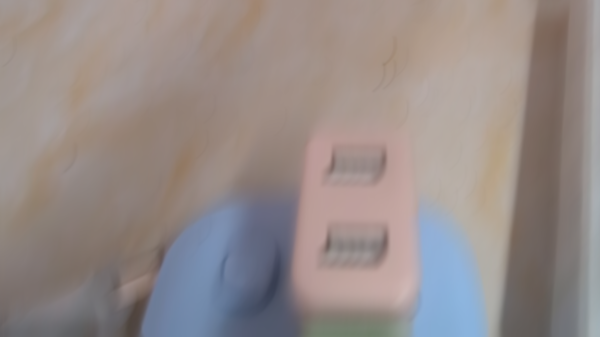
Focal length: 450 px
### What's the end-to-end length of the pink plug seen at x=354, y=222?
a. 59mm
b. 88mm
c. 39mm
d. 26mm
c

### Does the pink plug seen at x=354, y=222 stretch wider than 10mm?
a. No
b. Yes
b

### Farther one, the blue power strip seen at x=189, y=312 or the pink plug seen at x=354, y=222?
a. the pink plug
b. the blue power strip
b

